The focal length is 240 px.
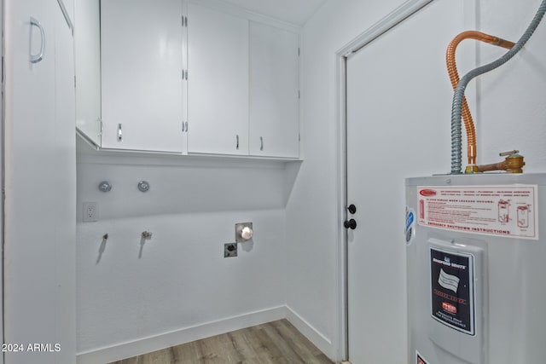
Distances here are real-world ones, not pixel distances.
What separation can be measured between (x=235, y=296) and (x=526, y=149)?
2.08 m

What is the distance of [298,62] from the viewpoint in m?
2.06

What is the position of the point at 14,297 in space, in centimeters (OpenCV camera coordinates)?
(-57, 25, 53)

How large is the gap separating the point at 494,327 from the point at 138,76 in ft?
6.50

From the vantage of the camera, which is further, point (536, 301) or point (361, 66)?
point (361, 66)

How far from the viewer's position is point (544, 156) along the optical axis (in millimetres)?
765

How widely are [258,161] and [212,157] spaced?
472 millimetres

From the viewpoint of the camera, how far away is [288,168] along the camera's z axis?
228cm

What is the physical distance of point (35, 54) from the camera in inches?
24.0

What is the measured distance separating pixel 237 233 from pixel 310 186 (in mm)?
765

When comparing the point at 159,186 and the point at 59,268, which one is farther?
the point at 159,186

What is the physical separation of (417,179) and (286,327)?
194 centimetres

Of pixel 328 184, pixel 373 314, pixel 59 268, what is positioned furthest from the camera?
pixel 328 184

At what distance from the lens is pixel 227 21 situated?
179 centimetres

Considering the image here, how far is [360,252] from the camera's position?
156cm

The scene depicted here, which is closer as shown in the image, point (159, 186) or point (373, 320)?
point (373, 320)

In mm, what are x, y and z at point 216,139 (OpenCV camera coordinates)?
(-416, -313, 1770)

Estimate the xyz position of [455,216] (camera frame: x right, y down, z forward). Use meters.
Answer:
(0.46, 0.09, 0.61)

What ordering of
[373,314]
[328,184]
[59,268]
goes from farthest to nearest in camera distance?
[328,184] > [373,314] > [59,268]

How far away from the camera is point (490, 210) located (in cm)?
55

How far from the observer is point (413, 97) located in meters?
1.22

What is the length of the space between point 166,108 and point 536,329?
188 cm

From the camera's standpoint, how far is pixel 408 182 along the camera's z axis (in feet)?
2.47
